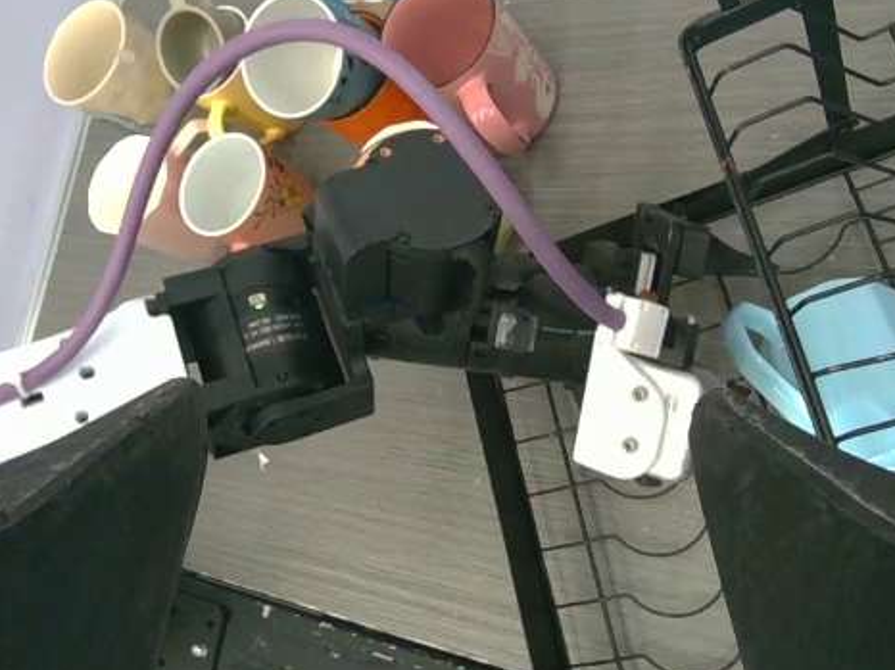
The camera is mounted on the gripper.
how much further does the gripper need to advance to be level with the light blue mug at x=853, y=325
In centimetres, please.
17.5 cm
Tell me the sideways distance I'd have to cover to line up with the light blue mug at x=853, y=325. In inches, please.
right 7.8 in
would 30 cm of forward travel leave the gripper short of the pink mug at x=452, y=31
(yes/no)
yes
